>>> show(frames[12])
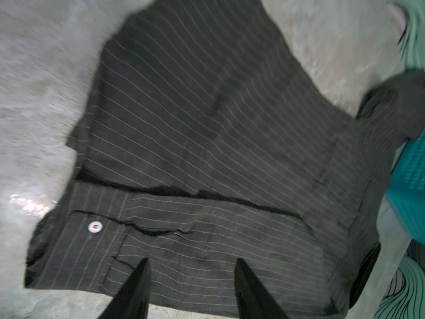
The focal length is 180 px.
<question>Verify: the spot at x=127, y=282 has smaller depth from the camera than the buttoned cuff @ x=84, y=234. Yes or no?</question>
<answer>yes</answer>
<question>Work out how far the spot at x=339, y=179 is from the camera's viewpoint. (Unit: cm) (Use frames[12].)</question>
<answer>38.7</answer>
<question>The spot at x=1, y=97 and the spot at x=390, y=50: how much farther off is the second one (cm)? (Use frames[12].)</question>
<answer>27.5</answer>
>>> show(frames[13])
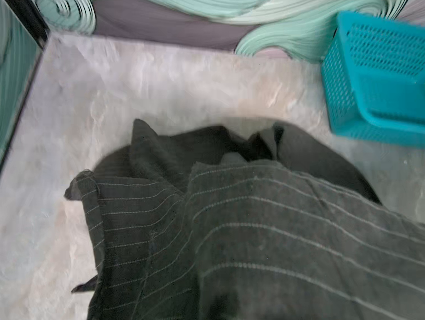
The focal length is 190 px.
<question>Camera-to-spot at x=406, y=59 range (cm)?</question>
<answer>48.7</answer>
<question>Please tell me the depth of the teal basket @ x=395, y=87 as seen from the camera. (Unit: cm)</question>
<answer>51.1</answer>
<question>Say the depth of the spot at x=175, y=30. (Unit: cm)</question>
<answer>43.7</answer>
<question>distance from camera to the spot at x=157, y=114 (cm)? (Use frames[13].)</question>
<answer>37.5</answer>
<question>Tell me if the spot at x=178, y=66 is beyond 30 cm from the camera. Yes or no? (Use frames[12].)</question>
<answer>no</answer>
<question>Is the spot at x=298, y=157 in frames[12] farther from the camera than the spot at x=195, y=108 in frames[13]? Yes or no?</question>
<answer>no</answer>
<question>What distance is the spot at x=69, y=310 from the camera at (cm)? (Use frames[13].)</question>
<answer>25.2</answer>
